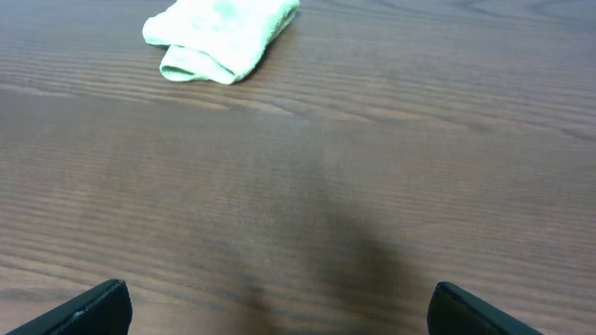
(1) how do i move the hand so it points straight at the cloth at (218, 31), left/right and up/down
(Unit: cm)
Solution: 6.0 to the left and 6.3 up
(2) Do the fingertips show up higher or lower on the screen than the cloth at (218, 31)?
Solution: lower
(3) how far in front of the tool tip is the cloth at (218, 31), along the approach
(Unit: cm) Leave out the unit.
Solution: 30.2
